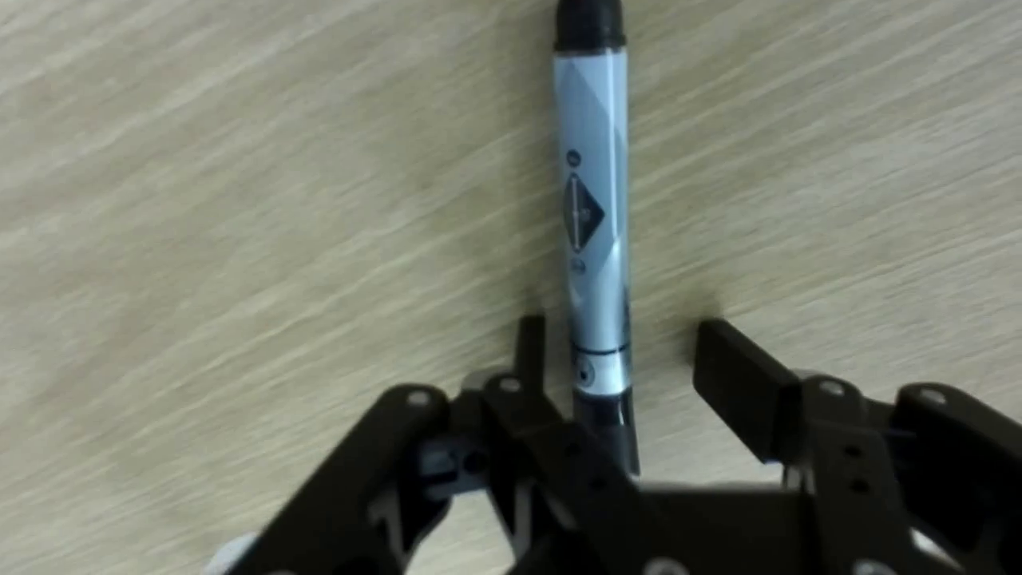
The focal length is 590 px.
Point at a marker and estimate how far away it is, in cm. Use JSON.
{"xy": [591, 57], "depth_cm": 12.3}
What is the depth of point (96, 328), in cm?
17.2
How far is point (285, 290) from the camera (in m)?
0.17
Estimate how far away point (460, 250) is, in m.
0.16
